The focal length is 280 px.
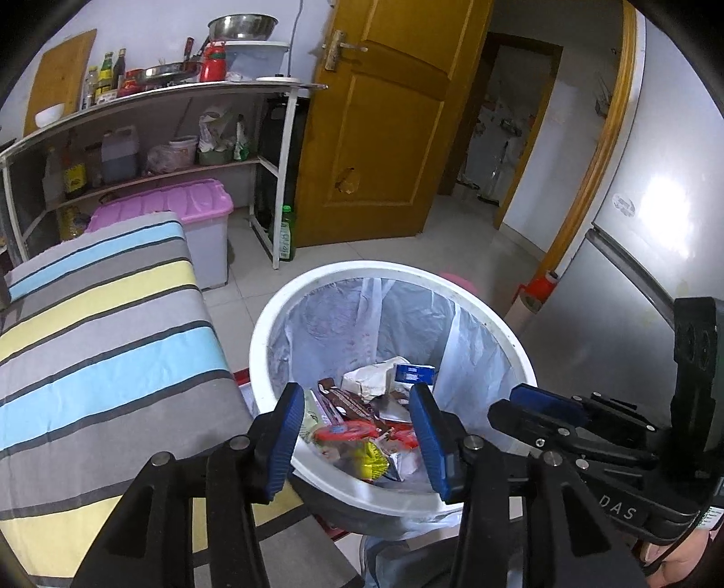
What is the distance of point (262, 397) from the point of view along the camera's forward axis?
0.156 meters

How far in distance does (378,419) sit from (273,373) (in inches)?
5.28

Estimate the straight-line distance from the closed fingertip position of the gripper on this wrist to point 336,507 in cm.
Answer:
8.6

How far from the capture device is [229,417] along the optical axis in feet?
0.485

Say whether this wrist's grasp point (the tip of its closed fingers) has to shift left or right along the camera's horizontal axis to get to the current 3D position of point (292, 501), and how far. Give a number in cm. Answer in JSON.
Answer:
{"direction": "left", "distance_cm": 3.5}

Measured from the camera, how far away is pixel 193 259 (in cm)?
78.2

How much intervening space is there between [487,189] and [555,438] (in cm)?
360.0

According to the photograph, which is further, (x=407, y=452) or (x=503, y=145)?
(x=503, y=145)

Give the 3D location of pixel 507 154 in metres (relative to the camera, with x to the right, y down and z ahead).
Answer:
(1.890, -2.039, 2.719)

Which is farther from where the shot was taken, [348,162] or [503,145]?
[503,145]

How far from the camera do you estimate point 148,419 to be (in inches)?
5.03

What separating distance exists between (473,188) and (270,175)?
2562 mm

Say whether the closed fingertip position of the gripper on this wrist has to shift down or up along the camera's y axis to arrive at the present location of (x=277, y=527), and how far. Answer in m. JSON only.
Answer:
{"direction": "down", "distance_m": 0.074}

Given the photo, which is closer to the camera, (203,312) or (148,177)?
(203,312)

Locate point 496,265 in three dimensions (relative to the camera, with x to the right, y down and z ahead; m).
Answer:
(0.901, -0.326, 1.635)

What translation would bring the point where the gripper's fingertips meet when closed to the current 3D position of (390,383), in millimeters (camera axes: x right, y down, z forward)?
(36, 40, 169)

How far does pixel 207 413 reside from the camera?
0.475ft

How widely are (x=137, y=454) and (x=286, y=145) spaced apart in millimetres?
913

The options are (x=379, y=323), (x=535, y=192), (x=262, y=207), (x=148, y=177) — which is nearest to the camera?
(x=379, y=323)

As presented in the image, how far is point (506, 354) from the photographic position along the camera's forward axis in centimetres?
24.6

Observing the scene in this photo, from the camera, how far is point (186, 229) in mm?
691

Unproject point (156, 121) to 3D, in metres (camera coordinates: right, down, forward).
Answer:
(-0.827, -0.800, 0.698)

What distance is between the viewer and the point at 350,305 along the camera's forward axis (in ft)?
0.973

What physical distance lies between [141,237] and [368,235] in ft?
4.050

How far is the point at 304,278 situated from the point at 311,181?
0.946m

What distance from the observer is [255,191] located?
1181 millimetres

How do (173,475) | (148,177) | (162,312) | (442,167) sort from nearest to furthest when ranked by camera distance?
1. (173,475)
2. (162,312)
3. (148,177)
4. (442,167)
